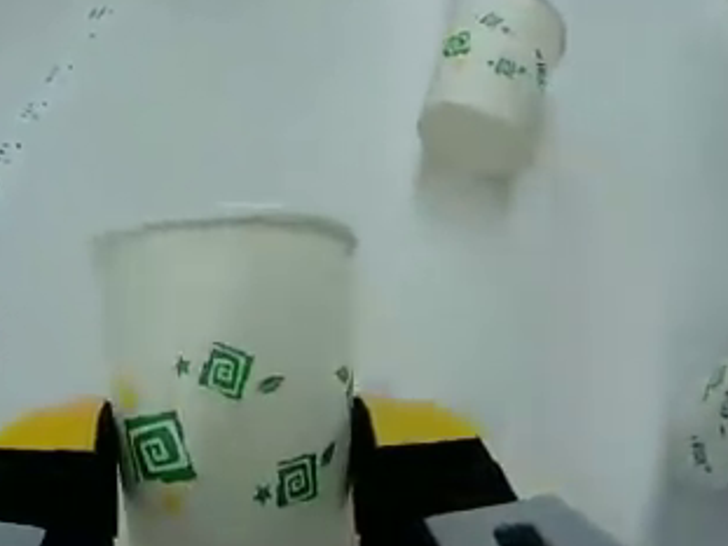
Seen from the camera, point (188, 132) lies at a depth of 27.6 centimeters.
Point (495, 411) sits 20.1 centimeters from the camera.
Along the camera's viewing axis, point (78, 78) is 31.1 centimeters out.
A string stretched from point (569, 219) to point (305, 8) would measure 24.0 centimeters.
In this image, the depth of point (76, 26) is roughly 34.8 centimeters.
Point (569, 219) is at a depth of 23.8 centimeters.
